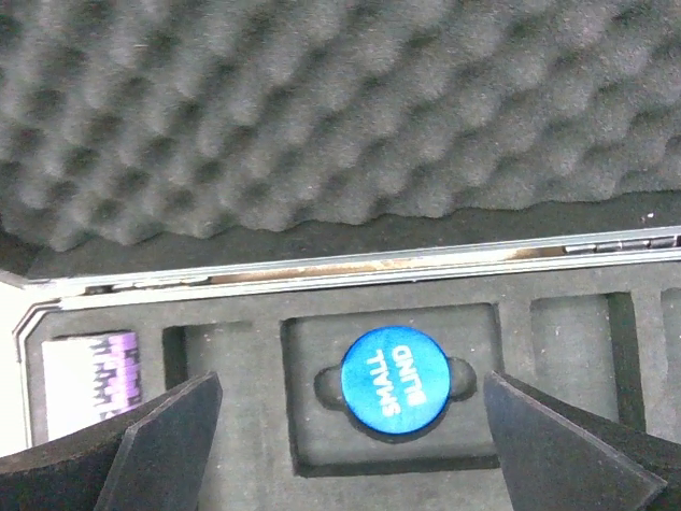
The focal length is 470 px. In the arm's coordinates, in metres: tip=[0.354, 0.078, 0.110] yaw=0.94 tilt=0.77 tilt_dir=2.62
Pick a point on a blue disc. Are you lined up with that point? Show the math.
Blue disc: at (396, 379)
Spot straight below the gripper: (366, 349)
Error right in the image ~ 0.013 m
Error up in the image ~ -0.014 m
Image right, in the arm's axes = (cos(yaw), sin(yaw)) = (cos(0.94), sin(0.94)) = (0.590, 0.808)
Image up, in the arm's axes = (-sin(yaw), cos(yaw)) = (-0.808, 0.590)
Move = error right * image right + error up * image up = 0.013 * (0.590, 0.808) + (-0.014) * (-0.808, 0.590) = (0.019, 0.002) m
New position = tip + move = (0.354, 0.078) + (0.019, 0.002) = (0.373, 0.080) m
Distance to move = sqrt(0.019**2 + 0.002**2) = 0.019 m
Lined up (within 0.02 m)? 0.019 < 0.02, so yes
